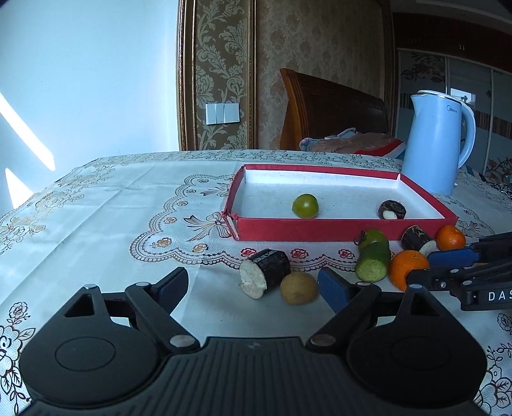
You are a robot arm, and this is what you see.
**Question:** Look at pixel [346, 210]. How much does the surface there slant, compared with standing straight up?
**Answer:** 88 deg.

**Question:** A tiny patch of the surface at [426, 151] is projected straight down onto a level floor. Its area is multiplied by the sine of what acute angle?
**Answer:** 9 deg.

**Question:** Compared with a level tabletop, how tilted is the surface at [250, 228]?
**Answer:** 79 deg.

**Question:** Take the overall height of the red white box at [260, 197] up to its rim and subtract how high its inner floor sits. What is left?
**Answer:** 1.2 inches.

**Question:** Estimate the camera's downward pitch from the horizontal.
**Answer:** 26 deg.

